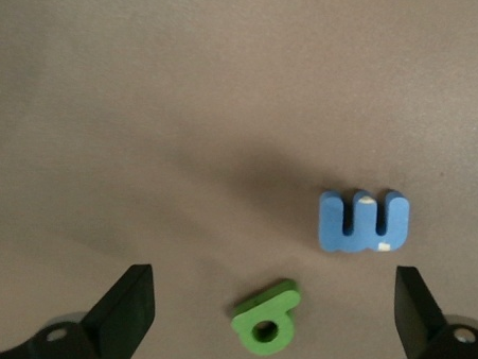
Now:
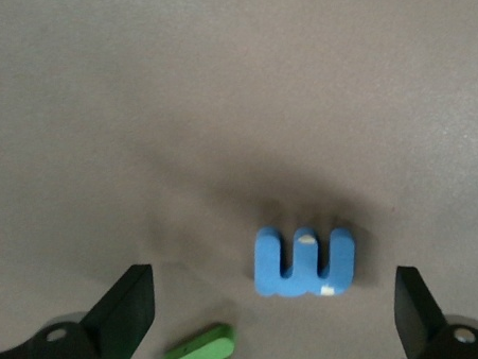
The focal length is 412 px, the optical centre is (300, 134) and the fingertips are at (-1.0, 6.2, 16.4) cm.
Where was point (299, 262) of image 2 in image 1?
[359, 221]
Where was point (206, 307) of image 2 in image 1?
[273, 263]
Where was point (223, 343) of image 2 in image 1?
[290, 295]
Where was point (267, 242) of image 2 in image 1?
[330, 204]
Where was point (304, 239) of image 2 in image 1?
[364, 200]
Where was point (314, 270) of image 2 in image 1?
[373, 228]
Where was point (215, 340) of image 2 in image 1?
[283, 292]
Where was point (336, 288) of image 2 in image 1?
[392, 244]
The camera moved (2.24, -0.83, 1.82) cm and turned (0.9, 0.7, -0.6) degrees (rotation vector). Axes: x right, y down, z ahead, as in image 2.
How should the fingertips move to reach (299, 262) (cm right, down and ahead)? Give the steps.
Match in image 1: (359, 221)
Lens distortion: small
With the camera's turn undone = (359, 221) rotated by (-0.9, -0.7, 0.6) degrees = (353, 228)
Parallax in x = 353 - 299 = 54 px
Pixels from centre = 353 - 300 = 53 px
Depth = (focal length * move right - pixels from centre * move ahead) / parallax = (412 * 2.24 - 53 * 1.82) / 54 = (922.88 - 96.46) / 54 = 826.42 / 54 = 15.3 cm
Right of the camera = (x - centre x) * depth / focal length = (299 - 300) * 15.3 / 412 = 0.0 cm
Down from the camera = (y - centre y) * depth / focal length = (262 - 134) * 15.3 / 412 = 4.8 cm
Offset = (right, down, depth) - fingertips = (0.0, 4.8, 15.3) - (-1.0, 6.2, 16.4) = (1.0, -1.4, -1.1) cm
Is that point where the fingertips would close? maybe
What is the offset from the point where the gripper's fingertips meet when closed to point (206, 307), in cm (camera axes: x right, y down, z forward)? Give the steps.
Match in image 1: (273, 263)
Lens distortion: small
With the camera's turn undone = (273, 263) rotated by (-0.9, -0.7, 0.6) degrees = (266, 270)
Parallax in x = 266 - 206 = 60 px
Pixels from centre = 266 - 300 = -34 px
Depth = (focal length * move right - pixels from centre * move ahead) / parallax = (412 * 2.24 - (-34) * 1.82) / 60 = (922.88 - (-61.88)) / 60 = 984.76 / 60 = 16.4 cm
Right of the camera = (x - centre x) * depth / focal length = (206 - 300) * 16.4 / 412 = -3.7 cm
Down from the camera = (y - centre y) * depth / focal length = (307 - 134) * 16.4 / 412 = 6.9 cm
Offset = (right, down, depth) - fingertips = (-3.7, 6.9, 16.4) - (-1.0, 6.2, 16.4) = (-2.7, 0.7, 0.0) cm
Is that point where the fingertips would close? maybe
